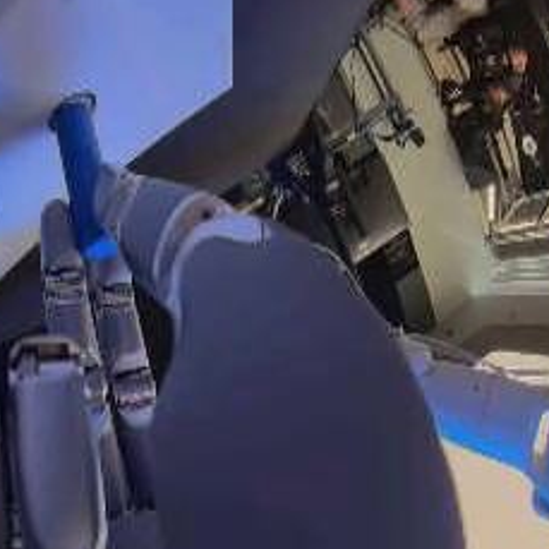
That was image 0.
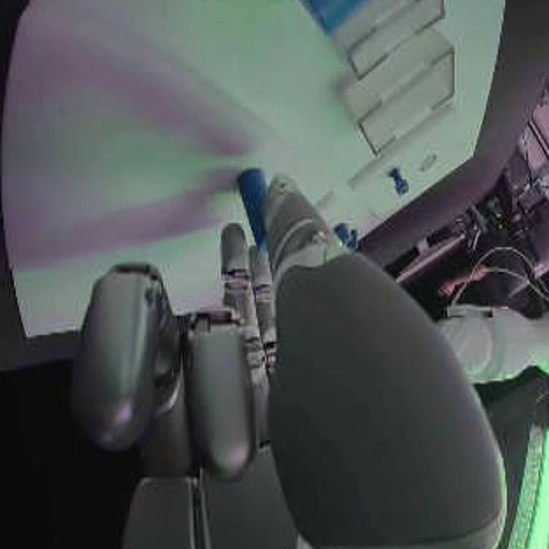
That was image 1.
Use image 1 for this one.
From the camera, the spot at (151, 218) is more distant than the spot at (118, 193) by 0.03 metres.
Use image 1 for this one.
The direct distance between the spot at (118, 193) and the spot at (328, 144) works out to 0.14 metres.
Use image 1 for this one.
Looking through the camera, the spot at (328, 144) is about 0.16 metres away.
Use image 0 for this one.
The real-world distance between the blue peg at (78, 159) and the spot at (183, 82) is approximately 0.09 metres.
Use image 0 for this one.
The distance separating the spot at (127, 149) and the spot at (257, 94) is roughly 0.14 metres.
